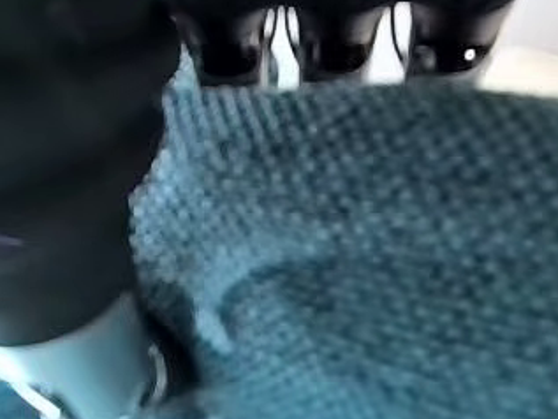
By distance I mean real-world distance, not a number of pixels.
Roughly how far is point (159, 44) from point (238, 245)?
0.04m

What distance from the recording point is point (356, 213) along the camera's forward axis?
3.35 inches

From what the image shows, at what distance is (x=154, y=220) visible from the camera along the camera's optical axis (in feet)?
0.32

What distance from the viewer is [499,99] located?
8.1 cm

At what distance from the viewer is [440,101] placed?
0.08 meters

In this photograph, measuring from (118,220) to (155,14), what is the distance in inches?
1.03

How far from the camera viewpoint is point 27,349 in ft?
0.26

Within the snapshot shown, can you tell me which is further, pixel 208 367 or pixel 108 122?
pixel 208 367

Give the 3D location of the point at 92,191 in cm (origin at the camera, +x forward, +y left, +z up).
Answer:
(6.7, 2.2, 0.2)

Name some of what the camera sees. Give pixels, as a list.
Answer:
- fabric [493,402]

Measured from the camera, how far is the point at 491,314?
0.255 feet

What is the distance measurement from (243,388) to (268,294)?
17mm

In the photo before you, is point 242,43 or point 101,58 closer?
point 101,58

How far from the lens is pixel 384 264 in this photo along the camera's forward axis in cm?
8.2

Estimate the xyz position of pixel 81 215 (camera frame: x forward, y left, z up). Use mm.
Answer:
(68, 24, -1)

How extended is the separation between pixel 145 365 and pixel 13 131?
5.1 cm

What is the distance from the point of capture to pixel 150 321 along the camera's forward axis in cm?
9.7
